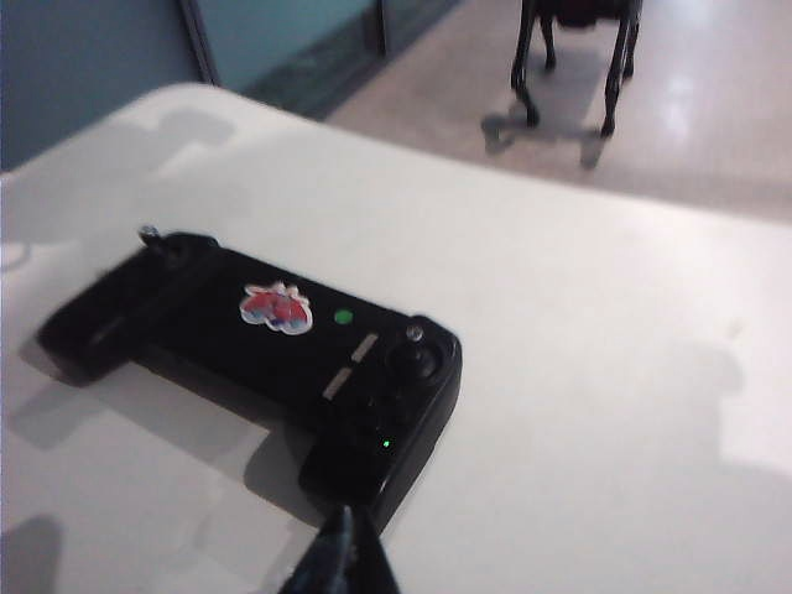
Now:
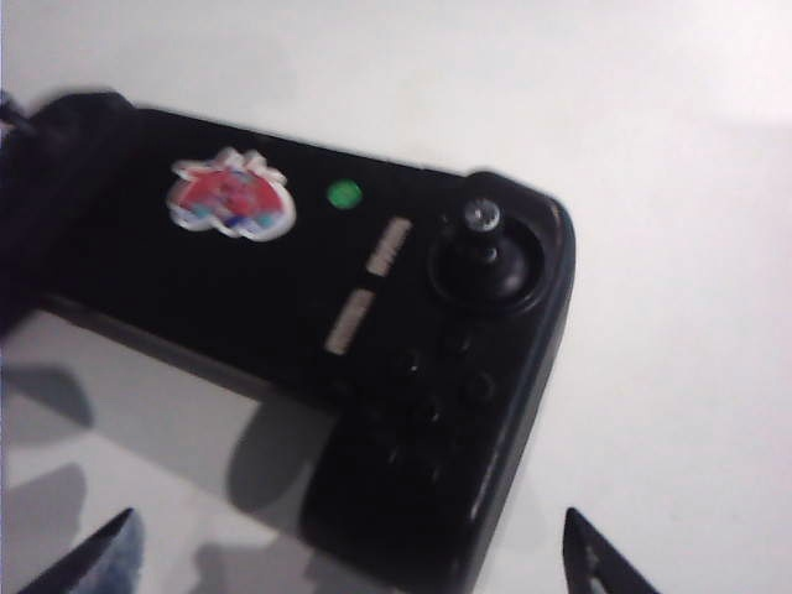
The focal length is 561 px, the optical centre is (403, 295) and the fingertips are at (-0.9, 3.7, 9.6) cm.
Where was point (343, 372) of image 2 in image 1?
[331, 407]
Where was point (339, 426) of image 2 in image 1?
[325, 431]
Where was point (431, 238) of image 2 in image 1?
[387, 344]
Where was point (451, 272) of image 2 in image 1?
[396, 363]
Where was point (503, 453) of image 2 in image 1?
[407, 451]
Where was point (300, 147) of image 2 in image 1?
[320, 287]
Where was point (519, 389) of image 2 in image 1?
[421, 420]
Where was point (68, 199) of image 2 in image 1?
[178, 295]
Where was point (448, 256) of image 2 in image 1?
[395, 355]
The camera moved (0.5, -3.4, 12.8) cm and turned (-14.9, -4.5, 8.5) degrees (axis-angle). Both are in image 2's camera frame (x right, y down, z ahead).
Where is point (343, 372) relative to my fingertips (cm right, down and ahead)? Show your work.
Match in image 1: (331, 407)
Lens distortion: small
With the camera's turn undone = (331, 407) rotated by (14.9, 4.5, -8.5) degrees = (383, 266)
Shift in y = 266 - 372 = -106 px
Pixels from centre = 266 - 295 = -29 px
Depth = (focal length * move down - pixels from centre * move ahead) / shift = (561 * (-3.4) - (-29) * 12.8) / (-106) = (-1907.4 - (-371.2)) / (-106) = -1536.2 / (-106) = 14.5 cm
Right of the camera = (x - centre x) * depth / focal length = (343 - 403) * 14.5 / 561 = -1.6 cm
Down from the camera = (y - centre y) * depth / focal length = (372 - 295) * 14.5 / 561 = 2.0 cm
From the fingertips = (right, down, depth) - fingertips = (-1.6, 2.0, 14.5) - (-0.9, 3.7, 9.6) = (-0.7, -1.7, 4.9) cm
Would the fingertips close on that exact spot? no
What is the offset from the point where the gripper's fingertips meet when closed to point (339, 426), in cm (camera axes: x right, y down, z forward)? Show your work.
Match in image 1: (325, 431)
Lens distortion: small
With the camera's turn undone = (325, 431) rotated by (14.9, 4.5, -8.5) degrees = (381, 289)
Shift in y = 289 - 426 = -137 px
Pixels from centre = 289 - 295 = -6 px
Depth = (focal length * move down - pixels from centre * move ahead) / shift = (561 * (-3.4) - (-6) * 12.8) / (-137) = (-1907.4 - (-76.8)) / (-137) = -1830.6 / (-137) = 13.4 cm
Right of the camera = (x - centre x) * depth / focal length = (339 - 403) * 13.4 / 561 = -1.5 cm
Down from the camera = (y - centre y) * depth / focal length = (426 - 295) * 13.4 / 561 = 3.1 cm
From the fingertips = (right, down, depth) - fingertips = (-1.5, 3.1, 13.4) - (-0.9, 3.7, 9.6) = (-0.6, -0.6, 3.8) cm
Would the fingertips close on that exact spot? no
